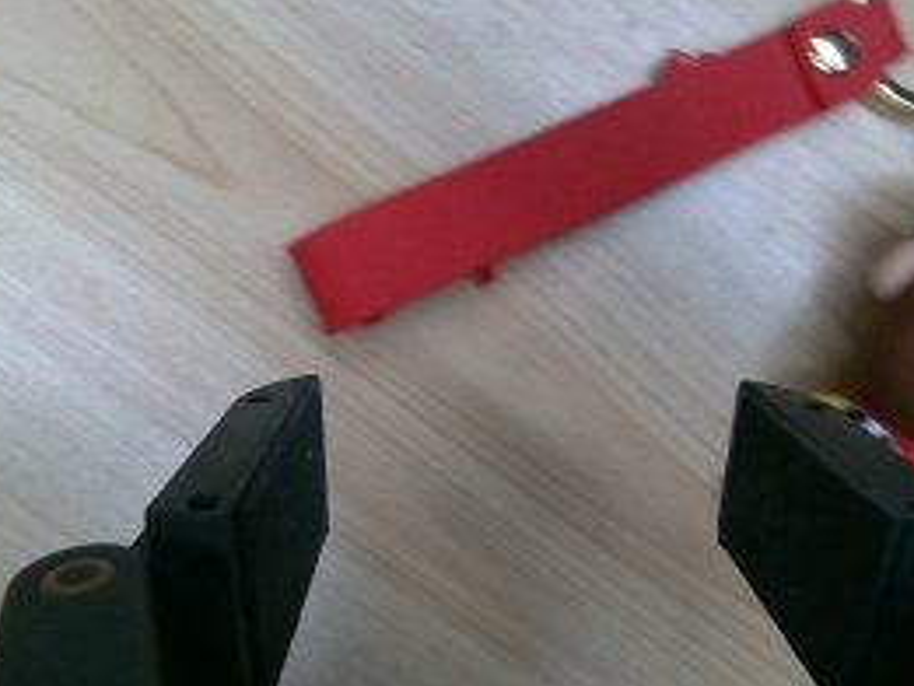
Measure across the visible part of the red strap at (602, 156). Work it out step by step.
True size ≈ 1.6 cm
Opposite edges: (581, 113), (626, 204)
Apparent size = √((626 − 581)² + (204 − 113)²) = 102 px
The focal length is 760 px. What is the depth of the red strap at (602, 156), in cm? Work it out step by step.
Depth = focal length × true size ÷ apparent size = 760 × 1.6 ÷ 102 = 11.9 cm
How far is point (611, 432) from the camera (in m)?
0.136
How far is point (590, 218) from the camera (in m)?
0.126
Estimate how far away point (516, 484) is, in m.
0.136
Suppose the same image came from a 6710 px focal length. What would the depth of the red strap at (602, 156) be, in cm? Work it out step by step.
Depth = focal length × true size ÷ apparent size = 6710 × 1.6 ÷ 102 = 105.3 cm
